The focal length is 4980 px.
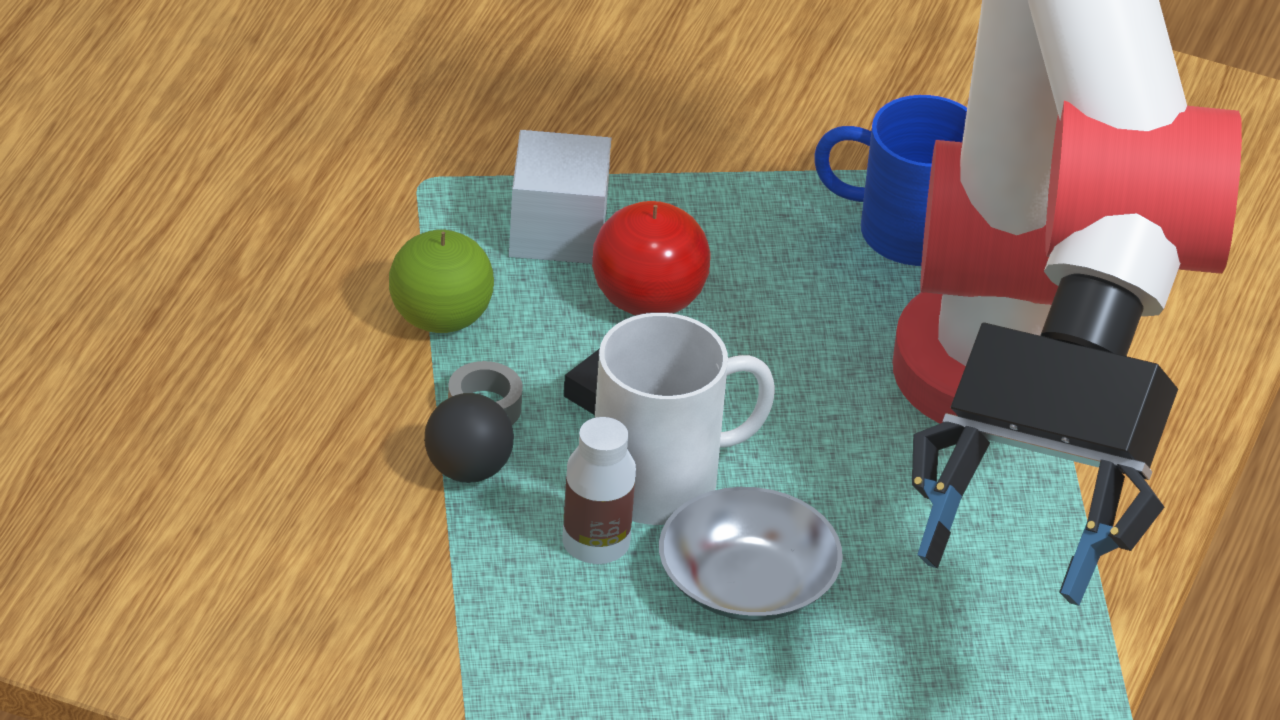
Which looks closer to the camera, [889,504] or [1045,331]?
[1045,331]

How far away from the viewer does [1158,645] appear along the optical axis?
309.5cm

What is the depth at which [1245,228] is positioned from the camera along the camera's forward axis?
11.132ft

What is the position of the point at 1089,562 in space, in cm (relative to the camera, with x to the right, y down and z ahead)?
(26.1, 11.8, 289.0)

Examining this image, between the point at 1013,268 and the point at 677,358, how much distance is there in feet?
0.72

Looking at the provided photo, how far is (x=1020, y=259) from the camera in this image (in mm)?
3137

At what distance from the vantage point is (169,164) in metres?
3.38

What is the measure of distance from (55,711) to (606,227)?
1.683 ft

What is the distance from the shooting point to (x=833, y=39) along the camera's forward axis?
3.52 meters

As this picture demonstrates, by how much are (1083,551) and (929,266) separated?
0.32 m

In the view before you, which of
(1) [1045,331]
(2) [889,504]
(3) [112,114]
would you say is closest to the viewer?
(1) [1045,331]

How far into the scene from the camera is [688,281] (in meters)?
3.25

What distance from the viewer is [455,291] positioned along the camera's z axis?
322.4 centimetres

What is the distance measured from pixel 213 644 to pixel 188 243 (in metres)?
0.38

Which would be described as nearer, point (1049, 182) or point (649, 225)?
point (1049, 182)

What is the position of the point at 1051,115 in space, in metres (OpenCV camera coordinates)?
(0.252, -0.150, 3.053)

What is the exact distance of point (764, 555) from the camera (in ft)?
10.25

